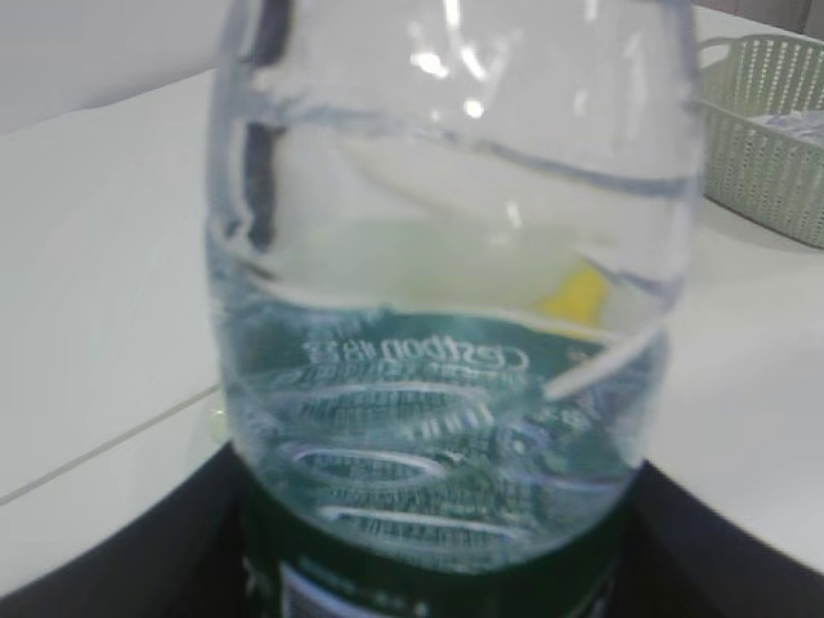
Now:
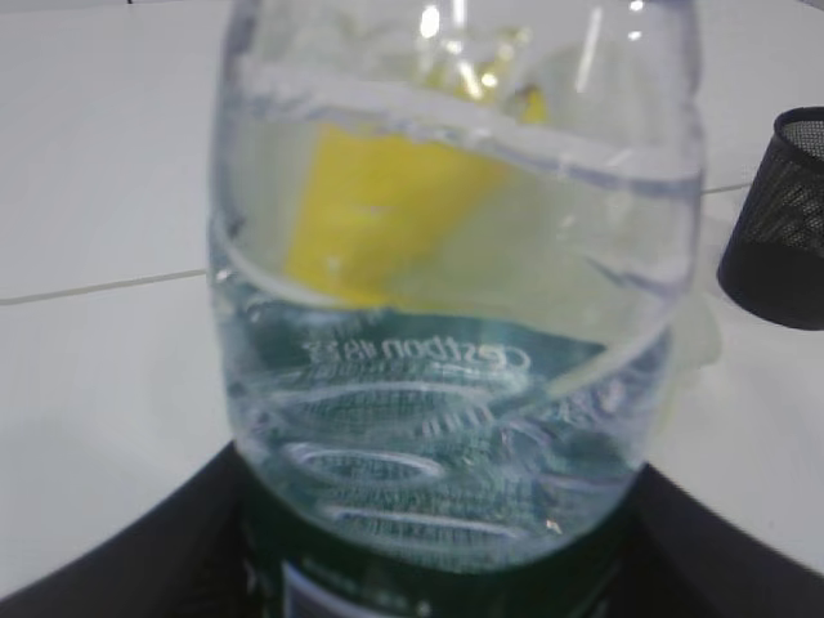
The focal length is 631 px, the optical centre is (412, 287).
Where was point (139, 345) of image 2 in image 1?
[122, 508]
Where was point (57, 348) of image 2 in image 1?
[51, 534]
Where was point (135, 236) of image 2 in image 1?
[80, 401]
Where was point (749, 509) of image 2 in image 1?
hidden
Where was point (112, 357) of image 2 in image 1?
[102, 527]
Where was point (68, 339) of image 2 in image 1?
[58, 522]
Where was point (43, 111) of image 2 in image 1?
out of view
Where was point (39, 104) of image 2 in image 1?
out of view
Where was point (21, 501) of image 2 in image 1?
out of view
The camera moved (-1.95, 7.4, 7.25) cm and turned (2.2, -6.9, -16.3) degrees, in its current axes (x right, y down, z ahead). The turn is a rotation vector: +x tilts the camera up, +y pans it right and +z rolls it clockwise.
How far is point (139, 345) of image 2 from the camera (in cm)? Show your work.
Match in image 1: (122, 508)
Lens distortion: small
Corrected for the turn = (122, 508) rotated by (-2.2, 6.9, 16.3) degrees = (155, 446)
Shift in y = 446 - 345 = 101 px
Pixels from centre = 446 - 287 = 159 px
Depth = (focal length × move down - pixels from centre × move ahead) / shift = (631 × 7.4 - 159 × 7.25) / 101 = (4669.4 - 1152.75) / 101 = 3516.65 / 101 = 34.8 cm
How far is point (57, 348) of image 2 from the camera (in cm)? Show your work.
Match in image 1: (51, 534)
Lens distortion: small
Corrected for the turn = (51, 534) rotated by (-2.2, 6.9, 16.3) degrees = (88, 449)
Shift in y = 449 - 348 = 101 px
Pixels from centre = 449 - 287 = 162 px
Depth = (focal length × move down - pixels from centre × move ahead) / shift = (631 × 7.4 - 162 × 7.25) / 101 = (4669.4 - 1174.5) / 101 = 3494.9 / 101 = 34.6 cm
